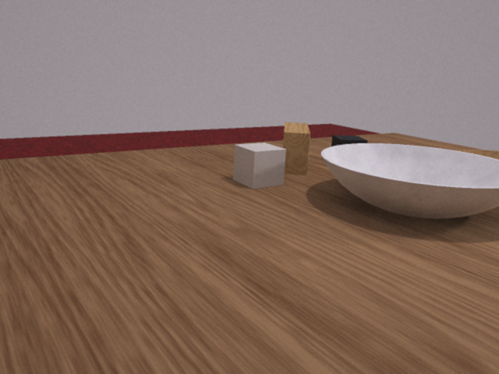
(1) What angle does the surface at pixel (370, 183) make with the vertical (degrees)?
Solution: 33 deg
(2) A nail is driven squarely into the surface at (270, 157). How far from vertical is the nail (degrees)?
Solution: 90 deg
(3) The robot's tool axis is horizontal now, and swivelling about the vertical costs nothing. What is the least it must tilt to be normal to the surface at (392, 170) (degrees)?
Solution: 51 deg
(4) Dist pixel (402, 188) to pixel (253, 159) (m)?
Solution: 0.157m
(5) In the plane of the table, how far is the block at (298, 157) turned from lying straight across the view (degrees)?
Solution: 85 deg
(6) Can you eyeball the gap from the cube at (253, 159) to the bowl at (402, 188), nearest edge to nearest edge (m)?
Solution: 0.039m
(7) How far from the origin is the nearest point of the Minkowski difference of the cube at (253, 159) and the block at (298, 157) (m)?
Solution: 0.029m
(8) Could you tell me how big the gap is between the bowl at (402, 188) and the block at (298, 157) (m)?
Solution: 0.040m
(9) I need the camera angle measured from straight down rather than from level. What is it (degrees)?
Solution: 75 deg
